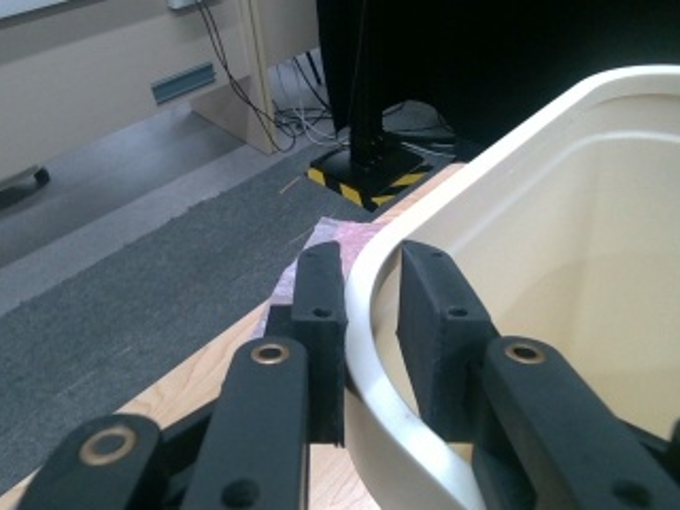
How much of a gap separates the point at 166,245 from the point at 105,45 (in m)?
0.57

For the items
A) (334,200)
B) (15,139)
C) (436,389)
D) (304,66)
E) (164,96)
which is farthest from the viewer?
(304,66)

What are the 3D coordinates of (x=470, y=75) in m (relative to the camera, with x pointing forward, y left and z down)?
(1.407, -0.396, -0.545)

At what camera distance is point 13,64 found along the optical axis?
104.4cm

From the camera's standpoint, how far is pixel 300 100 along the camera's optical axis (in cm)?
201.4

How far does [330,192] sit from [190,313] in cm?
63.2

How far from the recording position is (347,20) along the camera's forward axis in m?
1.35

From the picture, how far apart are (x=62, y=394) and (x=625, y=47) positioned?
1529mm

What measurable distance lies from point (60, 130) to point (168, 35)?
15.62 inches

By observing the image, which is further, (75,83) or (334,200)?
(334,200)

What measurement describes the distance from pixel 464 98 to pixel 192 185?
96.9 centimetres

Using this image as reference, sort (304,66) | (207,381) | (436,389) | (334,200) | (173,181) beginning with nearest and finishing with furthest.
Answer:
(436,389) → (207,381) → (334,200) → (173,181) → (304,66)

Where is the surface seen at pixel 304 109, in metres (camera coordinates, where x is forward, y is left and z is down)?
(1.969, 0.151, -0.624)

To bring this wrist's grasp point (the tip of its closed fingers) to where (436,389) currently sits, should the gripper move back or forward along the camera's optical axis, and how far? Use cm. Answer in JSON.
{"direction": "back", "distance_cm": 3.1}

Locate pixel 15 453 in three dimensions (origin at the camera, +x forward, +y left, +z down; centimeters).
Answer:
(96.2, 70.0, 43.0)

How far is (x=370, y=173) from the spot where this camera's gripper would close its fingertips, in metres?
1.50

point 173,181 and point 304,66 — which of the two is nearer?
point 173,181

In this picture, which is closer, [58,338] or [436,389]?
[436,389]

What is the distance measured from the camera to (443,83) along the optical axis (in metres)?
1.50

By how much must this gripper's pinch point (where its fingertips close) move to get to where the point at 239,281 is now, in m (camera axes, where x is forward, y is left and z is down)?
(1.185, 0.293, 0.069)

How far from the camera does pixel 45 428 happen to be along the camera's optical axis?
1.00 m

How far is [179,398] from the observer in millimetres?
402

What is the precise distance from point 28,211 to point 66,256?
329 mm

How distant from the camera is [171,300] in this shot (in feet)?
4.11

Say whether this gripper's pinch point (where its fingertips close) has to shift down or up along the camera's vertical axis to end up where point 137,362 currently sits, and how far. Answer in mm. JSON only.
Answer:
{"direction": "down", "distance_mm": 259}

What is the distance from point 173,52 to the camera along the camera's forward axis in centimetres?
130.1

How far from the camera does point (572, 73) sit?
3.866ft
